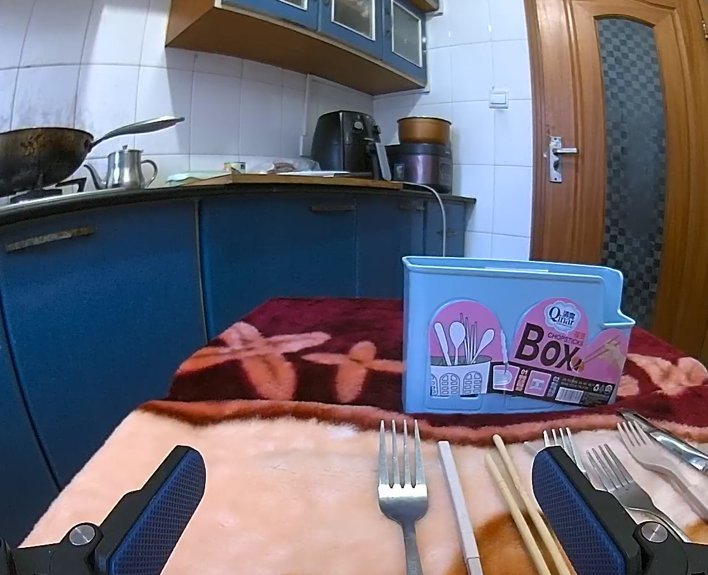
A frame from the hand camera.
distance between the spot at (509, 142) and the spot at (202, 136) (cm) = 117.3
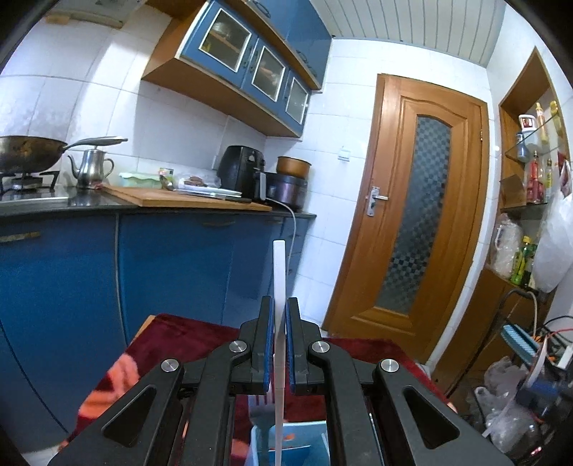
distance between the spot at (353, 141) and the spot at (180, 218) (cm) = 121.9
